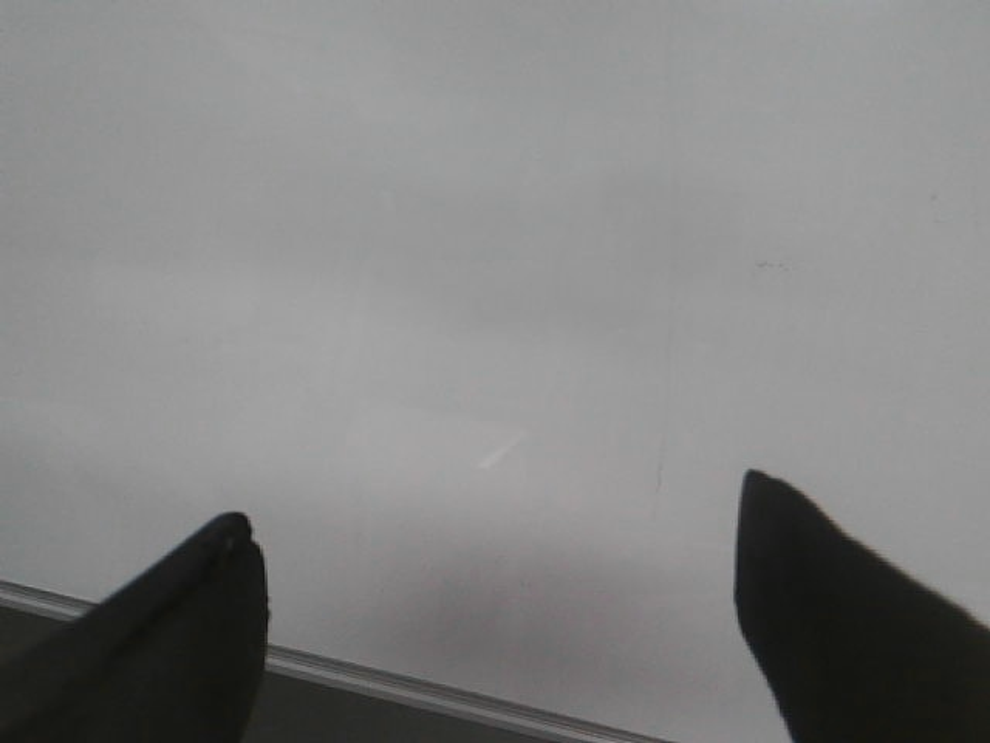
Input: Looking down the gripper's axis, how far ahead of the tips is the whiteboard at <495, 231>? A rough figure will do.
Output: 0.18 m
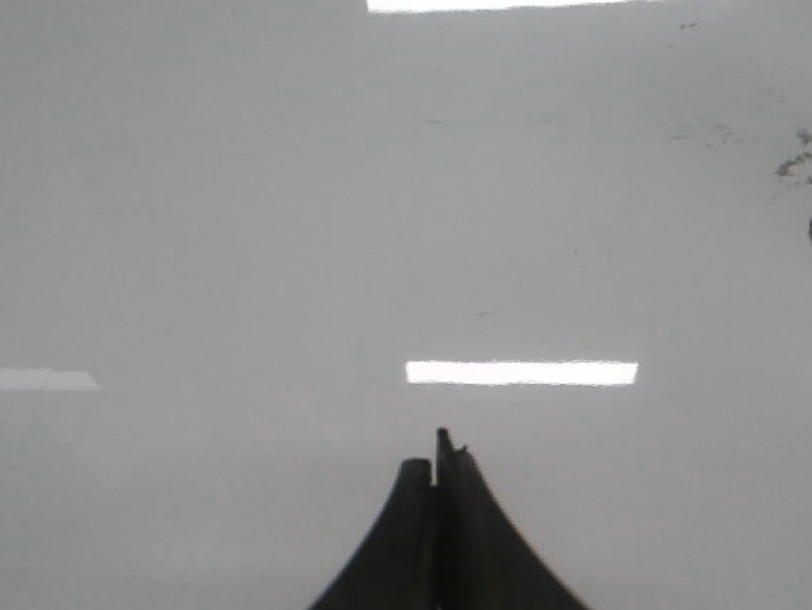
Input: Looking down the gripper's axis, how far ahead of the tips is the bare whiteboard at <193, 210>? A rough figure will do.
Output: 0.25 m
